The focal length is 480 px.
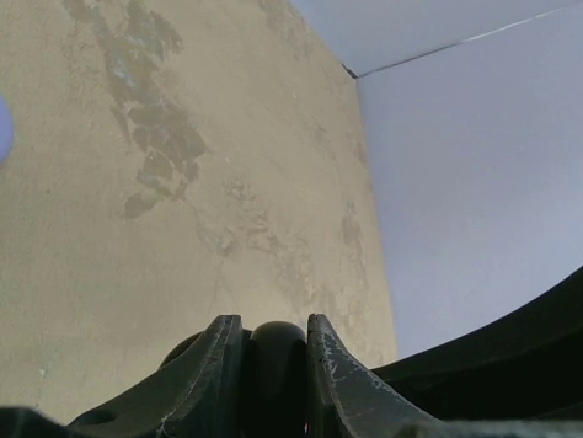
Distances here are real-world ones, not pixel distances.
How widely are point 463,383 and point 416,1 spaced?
708 mm

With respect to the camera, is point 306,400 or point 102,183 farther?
point 102,183

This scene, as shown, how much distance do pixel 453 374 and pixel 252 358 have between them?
5.9cm

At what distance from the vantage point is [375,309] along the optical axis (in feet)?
2.351

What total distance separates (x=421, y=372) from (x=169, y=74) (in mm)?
302

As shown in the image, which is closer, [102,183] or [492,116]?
[102,183]

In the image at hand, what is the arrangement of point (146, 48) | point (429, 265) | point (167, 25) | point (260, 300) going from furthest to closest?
point (429, 265) > point (260, 300) > point (167, 25) > point (146, 48)

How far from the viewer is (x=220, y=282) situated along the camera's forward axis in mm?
369

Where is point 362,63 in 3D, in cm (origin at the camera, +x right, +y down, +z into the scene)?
(12.7, -27.8, 87.0)

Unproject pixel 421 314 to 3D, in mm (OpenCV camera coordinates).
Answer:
(217, 160, 788)

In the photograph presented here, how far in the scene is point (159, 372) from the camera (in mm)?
95

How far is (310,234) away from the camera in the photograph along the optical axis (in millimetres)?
547

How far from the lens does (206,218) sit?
0.370m

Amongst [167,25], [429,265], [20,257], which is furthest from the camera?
[429,265]

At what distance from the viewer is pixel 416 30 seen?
79.5 centimetres

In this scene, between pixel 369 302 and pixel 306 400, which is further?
pixel 369 302

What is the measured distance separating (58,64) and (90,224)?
92 millimetres

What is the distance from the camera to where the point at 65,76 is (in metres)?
0.276

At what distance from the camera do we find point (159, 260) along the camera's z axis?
31.4cm

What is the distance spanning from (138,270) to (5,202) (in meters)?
0.088

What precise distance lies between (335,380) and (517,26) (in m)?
0.881

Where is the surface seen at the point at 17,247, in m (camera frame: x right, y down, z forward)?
(-0.130, 0.014, 0.227)

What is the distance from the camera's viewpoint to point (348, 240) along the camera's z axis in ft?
2.186
